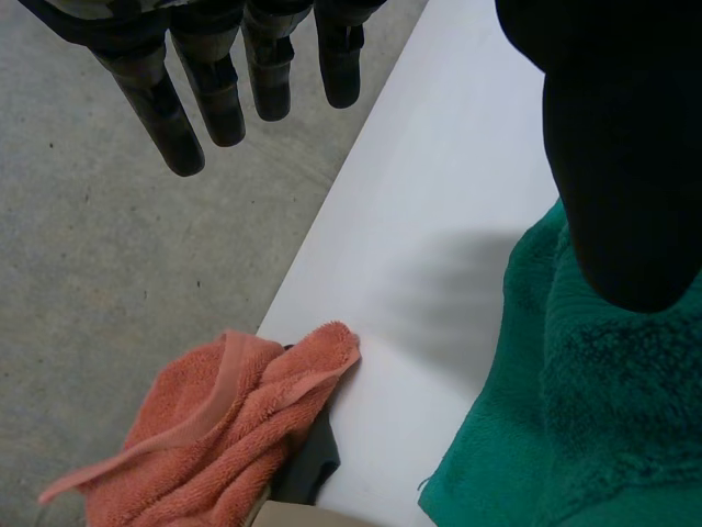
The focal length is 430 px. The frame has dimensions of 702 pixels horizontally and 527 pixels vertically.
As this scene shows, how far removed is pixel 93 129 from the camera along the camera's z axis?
50.6cm

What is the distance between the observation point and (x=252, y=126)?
22.66 inches

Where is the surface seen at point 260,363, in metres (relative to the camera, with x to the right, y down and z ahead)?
(-0.066, 0.070, 0.310)

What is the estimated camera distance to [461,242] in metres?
0.269

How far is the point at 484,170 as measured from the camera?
0.285 m

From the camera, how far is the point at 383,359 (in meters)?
0.283

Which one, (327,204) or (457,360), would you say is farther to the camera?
(327,204)

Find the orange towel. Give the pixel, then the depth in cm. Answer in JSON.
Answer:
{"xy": [221, 429], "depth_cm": 27.9}

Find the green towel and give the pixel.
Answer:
(581, 417)

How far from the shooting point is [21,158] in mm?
483

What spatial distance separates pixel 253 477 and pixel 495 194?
0.769 ft

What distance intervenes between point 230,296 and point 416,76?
37.0cm

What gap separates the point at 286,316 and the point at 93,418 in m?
0.280

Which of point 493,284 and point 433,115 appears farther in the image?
point 433,115

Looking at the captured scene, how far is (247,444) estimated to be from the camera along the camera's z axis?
0.913 ft

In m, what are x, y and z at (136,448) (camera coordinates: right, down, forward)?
(-0.142, 0.120, 0.282)

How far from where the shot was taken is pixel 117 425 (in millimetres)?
545

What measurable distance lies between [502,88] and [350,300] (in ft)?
0.670

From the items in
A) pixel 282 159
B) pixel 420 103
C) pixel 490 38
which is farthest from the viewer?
pixel 282 159
